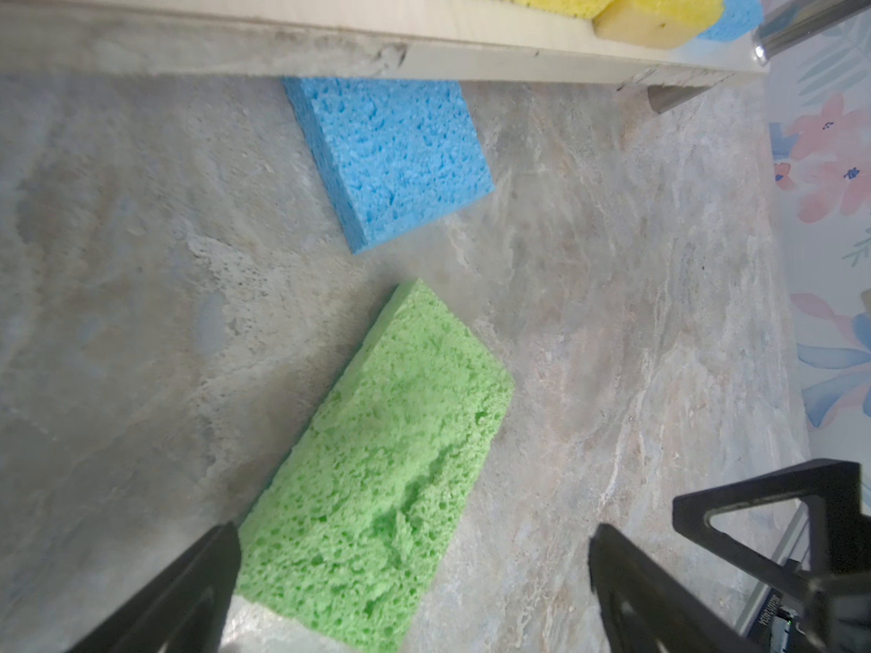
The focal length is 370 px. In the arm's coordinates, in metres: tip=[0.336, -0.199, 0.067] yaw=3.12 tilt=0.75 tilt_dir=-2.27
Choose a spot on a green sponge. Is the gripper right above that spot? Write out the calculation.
Green sponge: pixel (347, 531)
Where the gripper would land: (351, 501)
Gap right in the image ≈ -0.001 m
Gap up in the image ≈ -0.010 m
Image right, in the arm's axes = (cos(yaw), sin(yaw)) = (cos(3.12), sin(3.12)) = (-1.000, 0.022)
Image up, in the arm's axes = (-sin(yaw), cos(yaw)) = (-0.022, -1.000)
Move = gap right × image right + gap up × image up = -0.001 × (-1.000, 0.022) + (-0.010) × (-0.022, -1.000) = (0.001, 0.010) m
Goal = tip + move = (0.336, -0.199) + (0.001, 0.010) = (0.337, -0.189) m
Length of the move = √(0.001² + 0.010²) = 0.010 m
Lined up (within 0.02 m)? 0.010 < 0.02, so yes
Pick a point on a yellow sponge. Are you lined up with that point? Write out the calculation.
Yellow sponge: pixel (655, 23)
Where the gripper would land: (351, 501)
Gap right in the image ≈ 0.098 m
Gap up in the image ≈ 0.168 m
Image right, in the arm's axes = (cos(yaw), sin(yaw)) = (cos(3.12), sin(3.12)) = (-1.000, 0.022)
Image up, in the arm's axes = (-sin(yaw), cos(yaw)) = (-0.022, -1.000)
Move = gap right × image right + gap up × image up = 0.098 × (-1.000, 0.022) + 0.168 × (-0.022, -1.000) = (-0.102, -0.166) m
Goal = tip + move = (0.336, -0.199) + (-0.102, -0.166) = (0.234, -0.365) m
Length of the move = √((-0.102)² + (-0.166)²) = 0.195 m
Lined up (within 0.02 m)? 0.195 ≥ 0.02, so no
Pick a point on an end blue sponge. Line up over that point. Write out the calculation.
End blue sponge: pixel (390, 132)
Where the gripper would land: (351, 501)
Gap right in the image ≈ 0.014 m
Gap up in the image ≈ 0.131 m
Image right, in the arm's axes = (cos(yaw), sin(yaw)) = (cos(3.12), sin(3.12)) = (-1.000, 0.022)
Image up, in the arm's axes = (-sin(yaw), cos(yaw)) = (-0.022, -1.000)
Move = gap right × image right + gap up × image up = 0.014 × (-1.000, 0.022) + 0.131 × (-0.022, -1.000) = (-0.017, -0.131) m
Goal = tip + move = (0.336, -0.199) + (-0.017, -0.131) = (0.319, -0.330) m
Length of the move = √((-0.017)² + (-0.131)²) = 0.132 m
Lined up before moving (within 0.02 m)? 0.132 ≥ 0.02, so no
